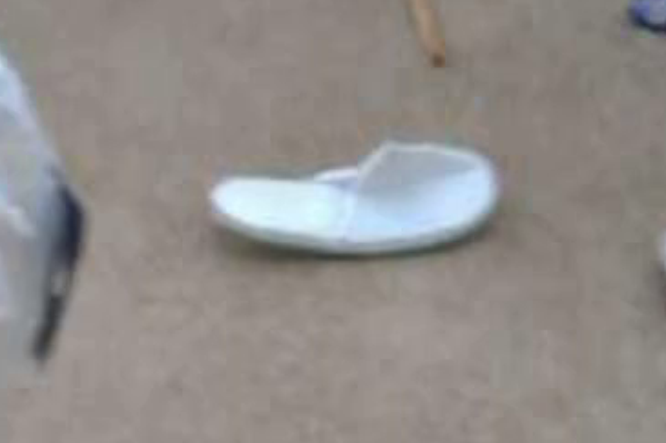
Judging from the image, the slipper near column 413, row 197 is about 24.1 centimetres long.
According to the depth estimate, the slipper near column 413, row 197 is 77.6 centimetres from the camera.
